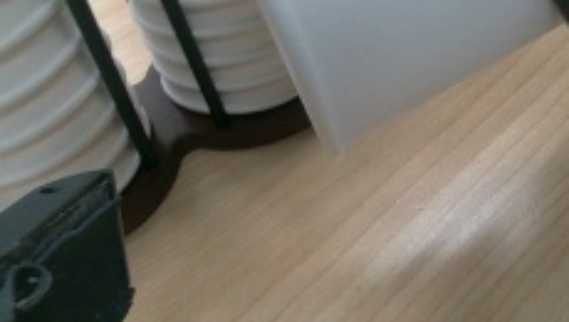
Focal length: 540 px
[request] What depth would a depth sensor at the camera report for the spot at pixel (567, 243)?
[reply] 7.6 in
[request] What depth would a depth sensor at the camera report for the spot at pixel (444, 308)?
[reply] 7.3 in
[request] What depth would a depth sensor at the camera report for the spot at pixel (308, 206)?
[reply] 8.9 in
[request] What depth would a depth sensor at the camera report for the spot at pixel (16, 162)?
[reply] 7.9 in
